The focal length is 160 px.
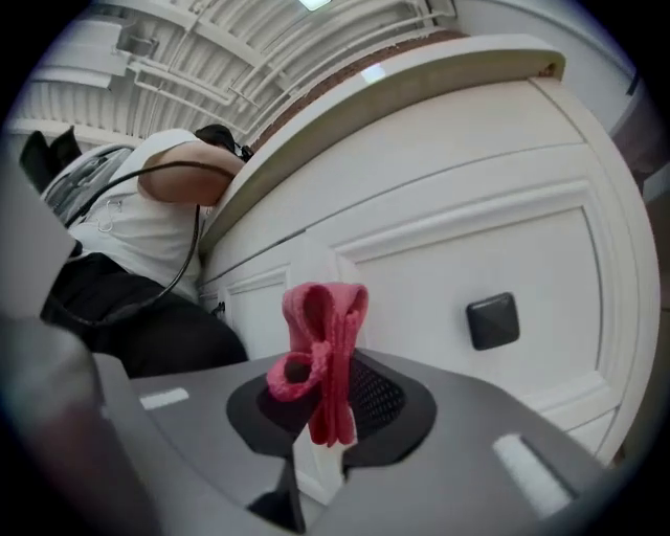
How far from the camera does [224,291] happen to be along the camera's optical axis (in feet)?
0.981

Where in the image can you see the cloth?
(324, 345)

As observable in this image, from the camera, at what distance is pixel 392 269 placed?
0.117 m

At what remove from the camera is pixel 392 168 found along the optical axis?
0.386 feet

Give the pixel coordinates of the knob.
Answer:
[492, 320]

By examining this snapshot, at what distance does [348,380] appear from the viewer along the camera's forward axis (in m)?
0.092

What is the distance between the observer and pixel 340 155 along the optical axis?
15.0 centimetres

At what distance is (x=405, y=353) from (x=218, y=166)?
1.168 feet

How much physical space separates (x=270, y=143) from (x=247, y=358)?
0.332 meters

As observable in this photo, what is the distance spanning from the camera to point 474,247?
0.277 ft

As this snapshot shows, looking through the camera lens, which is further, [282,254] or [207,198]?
[207,198]

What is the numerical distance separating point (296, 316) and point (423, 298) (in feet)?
0.280

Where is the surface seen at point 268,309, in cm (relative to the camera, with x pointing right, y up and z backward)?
(-9.3, -5.6, -20.5)

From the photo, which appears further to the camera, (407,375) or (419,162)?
(419,162)

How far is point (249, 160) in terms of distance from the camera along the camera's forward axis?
0.201 metres

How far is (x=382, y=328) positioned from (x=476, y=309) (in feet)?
0.220

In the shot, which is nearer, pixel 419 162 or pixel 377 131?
pixel 419 162

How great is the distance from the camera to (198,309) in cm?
21.3

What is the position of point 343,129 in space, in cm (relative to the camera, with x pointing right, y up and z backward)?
(0.9, 15.2, -13.9)
